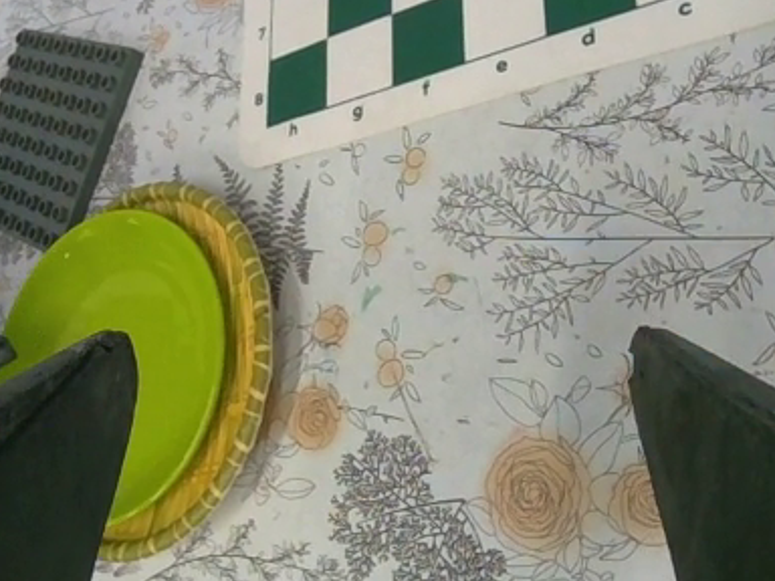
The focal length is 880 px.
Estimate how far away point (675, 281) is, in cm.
29.7
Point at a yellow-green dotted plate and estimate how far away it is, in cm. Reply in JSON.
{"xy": [166, 521], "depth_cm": 37.8}
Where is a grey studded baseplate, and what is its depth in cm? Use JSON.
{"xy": [65, 87], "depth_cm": 52.7}
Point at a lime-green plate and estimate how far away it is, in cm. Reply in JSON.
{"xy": [124, 279], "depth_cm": 43.9}
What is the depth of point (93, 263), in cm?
44.6
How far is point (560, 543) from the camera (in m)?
0.298
